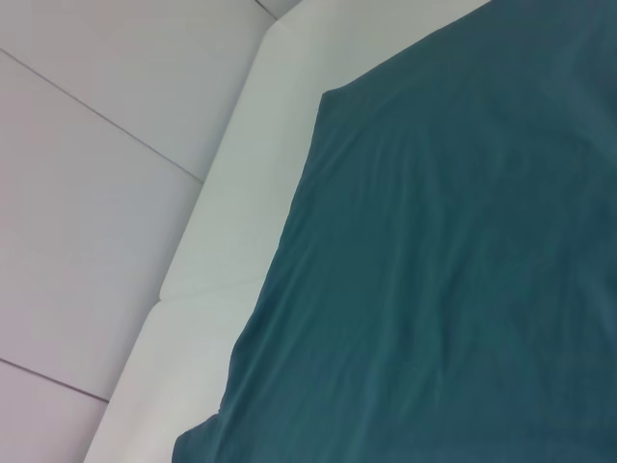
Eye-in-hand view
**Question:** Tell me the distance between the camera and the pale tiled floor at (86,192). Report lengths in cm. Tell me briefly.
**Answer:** Maybe 86.6cm.

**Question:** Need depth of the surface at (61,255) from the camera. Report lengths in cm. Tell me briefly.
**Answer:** 83.0cm from the camera.

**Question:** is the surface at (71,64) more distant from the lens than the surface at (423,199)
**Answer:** yes

